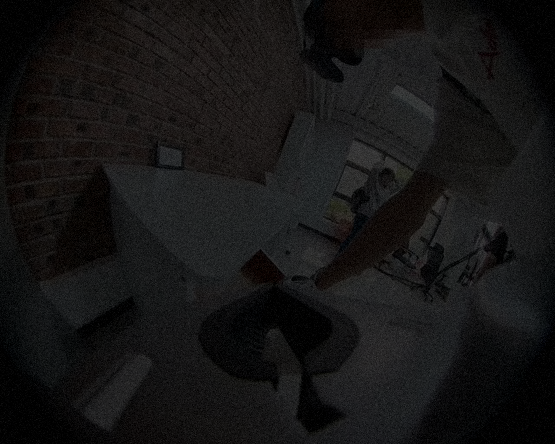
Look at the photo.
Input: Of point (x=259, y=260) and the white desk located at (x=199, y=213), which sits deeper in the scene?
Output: point (x=259, y=260)
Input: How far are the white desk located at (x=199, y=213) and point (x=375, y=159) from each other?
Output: around 4031 mm
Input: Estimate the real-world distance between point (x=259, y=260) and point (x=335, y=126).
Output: around 3455 mm
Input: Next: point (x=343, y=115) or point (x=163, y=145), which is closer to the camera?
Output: point (x=163, y=145)
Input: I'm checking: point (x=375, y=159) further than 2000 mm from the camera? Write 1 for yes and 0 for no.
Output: 1
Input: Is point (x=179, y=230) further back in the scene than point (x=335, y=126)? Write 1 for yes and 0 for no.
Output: 0
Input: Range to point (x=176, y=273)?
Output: around 153 mm
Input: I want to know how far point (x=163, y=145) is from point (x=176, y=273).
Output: around 599 mm
